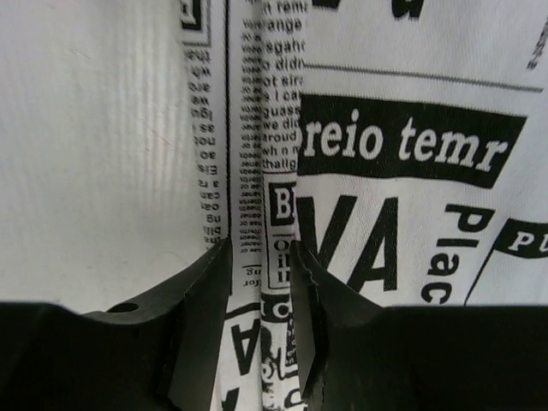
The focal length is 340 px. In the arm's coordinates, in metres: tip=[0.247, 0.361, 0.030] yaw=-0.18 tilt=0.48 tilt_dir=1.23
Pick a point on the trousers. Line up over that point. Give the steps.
Trousers: at (402, 145)
Spot straight below the gripper: (259, 244)
Error right in the image: about 0.059 m
Error up in the image: about 0.045 m
Image right, in the arm's axes = (cos(yaw), sin(yaw)) = (cos(-0.18), sin(-0.18)) = (0.984, -0.179)
Image up, in the arm's axes = (-sin(yaw), cos(yaw)) = (0.179, 0.984)
Move = error right * image right + error up * image up = 0.059 * (0.984, -0.179) + 0.045 * (0.179, 0.984) = (0.066, 0.034) m
Target = tip + move = (0.247, 0.361) + (0.066, 0.034) = (0.313, 0.395) m
Distance to move = sqrt(0.066^2 + 0.034^2) = 0.074 m
Already lined up (within 0.02 m)? 0.074 >= 0.02, so no
